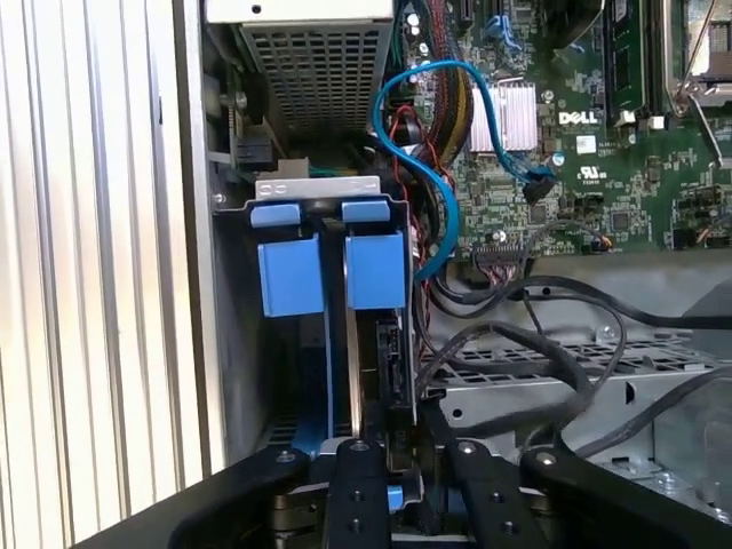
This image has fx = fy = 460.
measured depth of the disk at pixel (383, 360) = 0.17 m.
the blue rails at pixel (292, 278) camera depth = 0.16 m.
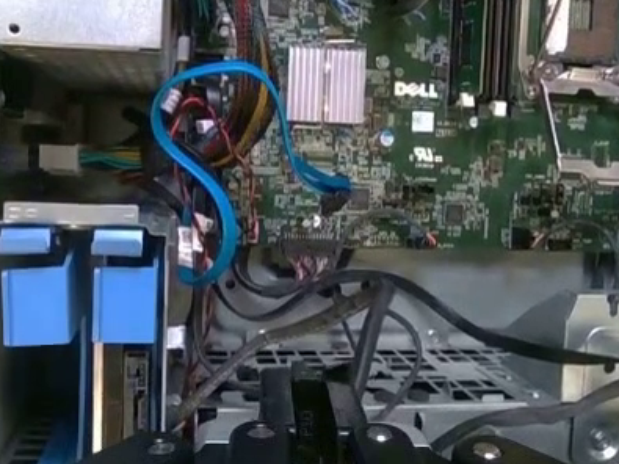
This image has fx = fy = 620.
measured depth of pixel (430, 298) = 0.38 m.
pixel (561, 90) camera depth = 0.37 m.
